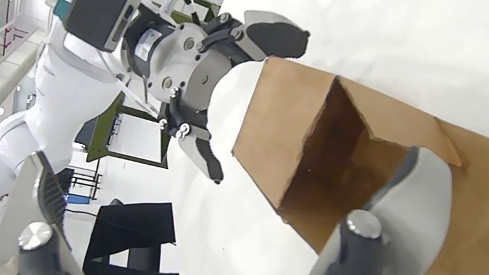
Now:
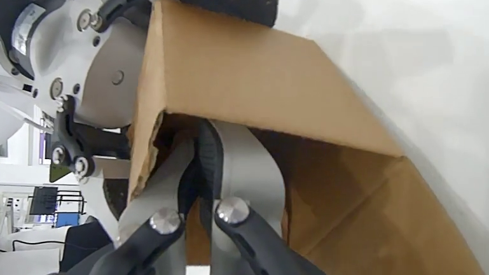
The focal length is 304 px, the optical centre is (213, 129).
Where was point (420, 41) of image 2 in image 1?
[427, 104]
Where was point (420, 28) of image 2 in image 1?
[428, 97]
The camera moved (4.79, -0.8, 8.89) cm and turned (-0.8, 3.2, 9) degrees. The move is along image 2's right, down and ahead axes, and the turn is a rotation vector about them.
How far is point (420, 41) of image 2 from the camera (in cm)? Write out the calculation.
In image 1: (427, 104)
Lens distortion: too large to triangulate
Estimated depth ≈ 9.8 cm
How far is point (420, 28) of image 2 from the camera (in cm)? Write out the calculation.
In image 1: (428, 97)
Lens distortion: too large to triangulate
Estimated depth ≈ 9.9 cm
